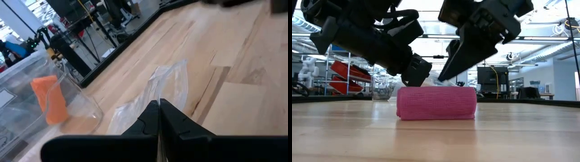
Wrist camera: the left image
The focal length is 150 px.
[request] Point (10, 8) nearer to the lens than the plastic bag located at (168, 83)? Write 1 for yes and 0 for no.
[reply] 0
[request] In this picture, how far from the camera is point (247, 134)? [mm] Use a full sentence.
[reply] Looking through the camera, point (247, 134) is about 140 mm away.
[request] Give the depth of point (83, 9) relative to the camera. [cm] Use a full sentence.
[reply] Point (83, 9) appears at a camera distance of 245.7 cm.
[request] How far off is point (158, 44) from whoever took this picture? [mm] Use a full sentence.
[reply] Point (158, 44) has a depth from the camera of 400 mm.
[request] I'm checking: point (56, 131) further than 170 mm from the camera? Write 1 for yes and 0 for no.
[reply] 1
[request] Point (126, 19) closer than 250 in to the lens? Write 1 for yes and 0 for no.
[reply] 1
